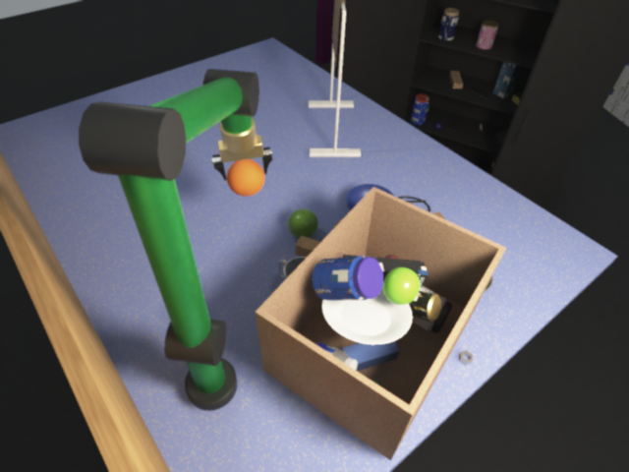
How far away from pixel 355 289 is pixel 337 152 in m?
0.720

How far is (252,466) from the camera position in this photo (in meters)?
0.815

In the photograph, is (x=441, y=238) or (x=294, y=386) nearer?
(x=294, y=386)

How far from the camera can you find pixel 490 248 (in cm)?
89.6

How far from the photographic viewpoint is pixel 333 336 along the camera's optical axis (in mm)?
991

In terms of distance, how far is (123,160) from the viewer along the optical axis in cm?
45.9

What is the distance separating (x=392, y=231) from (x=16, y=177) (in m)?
1.102

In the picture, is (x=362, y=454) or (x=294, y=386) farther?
(x=294, y=386)

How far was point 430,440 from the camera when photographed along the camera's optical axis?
1.666 m

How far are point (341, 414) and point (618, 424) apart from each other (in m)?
1.468

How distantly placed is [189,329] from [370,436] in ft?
1.244

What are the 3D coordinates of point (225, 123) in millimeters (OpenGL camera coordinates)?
(-164, 208, -837)

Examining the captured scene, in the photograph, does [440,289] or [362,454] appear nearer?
[362,454]

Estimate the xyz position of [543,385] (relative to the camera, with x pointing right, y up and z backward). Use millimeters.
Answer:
(918, -600, -1815)

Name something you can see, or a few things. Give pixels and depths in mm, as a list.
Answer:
- jar (348, 278): 785 mm
- block (371, 354): 926 mm
- plate (369, 319): 865 mm

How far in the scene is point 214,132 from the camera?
1.496 meters

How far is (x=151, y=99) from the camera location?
1620mm

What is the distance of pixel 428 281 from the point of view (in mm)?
1069
